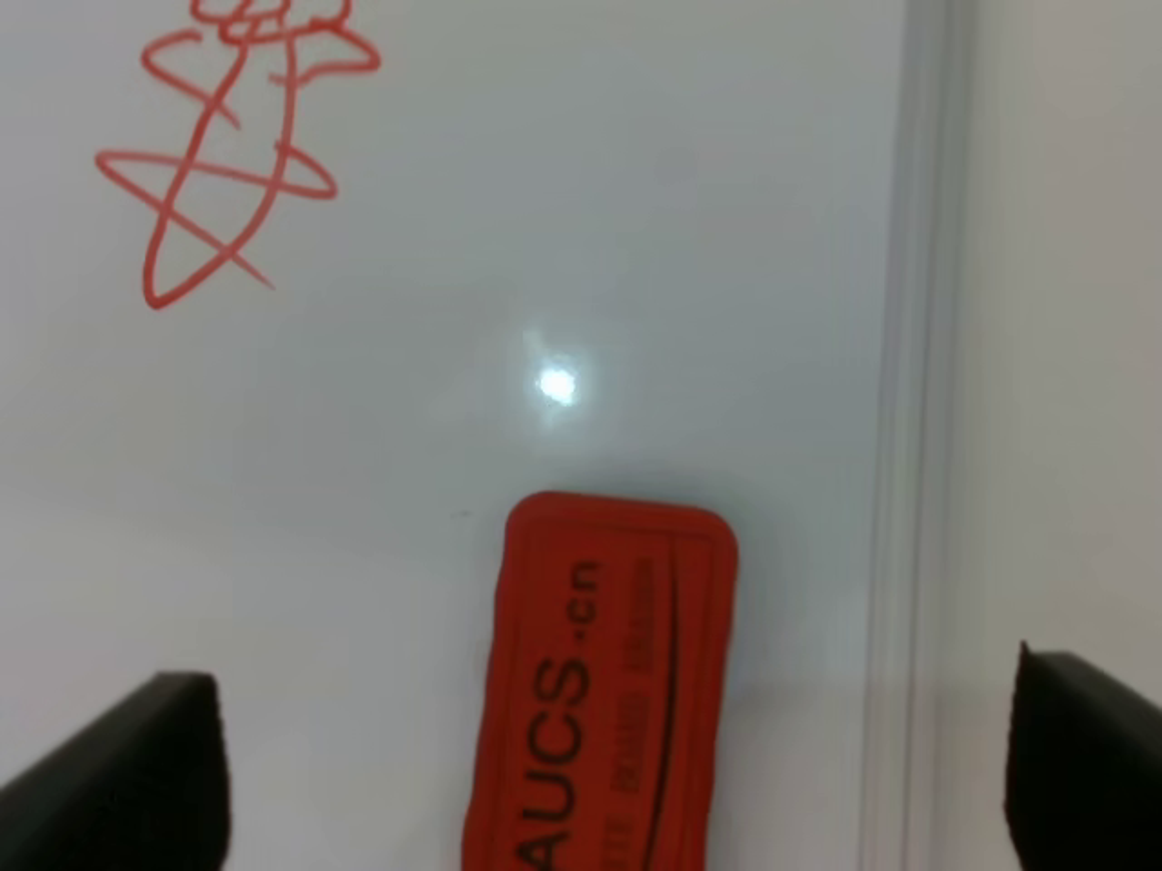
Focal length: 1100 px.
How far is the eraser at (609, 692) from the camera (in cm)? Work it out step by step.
True span ≈ 5.5 cm
Opposite edges: (486, 678), (719, 705)
Apparent span = √((719 - 486)² + (705 - 678)²) = 235 px
Distance from the camera = focal length · true span / apparent span = 1100 · 5.5 / 235 = 25.7 cm
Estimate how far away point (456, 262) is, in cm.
28.7
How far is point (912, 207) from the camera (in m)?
0.29
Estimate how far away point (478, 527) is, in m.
0.28
